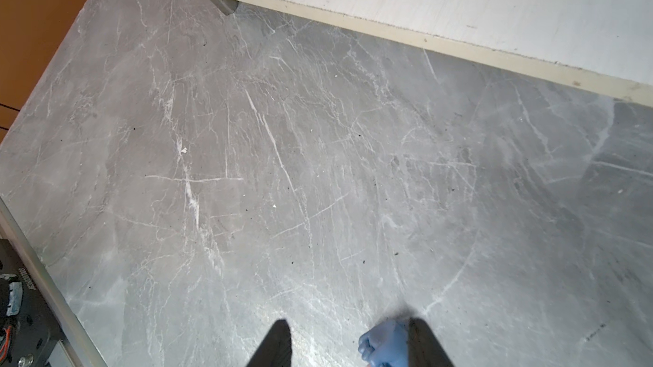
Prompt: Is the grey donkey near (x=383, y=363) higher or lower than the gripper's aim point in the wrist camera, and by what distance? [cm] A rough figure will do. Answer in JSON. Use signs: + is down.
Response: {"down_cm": 9}

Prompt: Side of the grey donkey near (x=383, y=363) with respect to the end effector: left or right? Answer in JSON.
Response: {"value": "right"}

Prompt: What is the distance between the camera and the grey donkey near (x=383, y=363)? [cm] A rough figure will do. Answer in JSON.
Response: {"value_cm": 18}

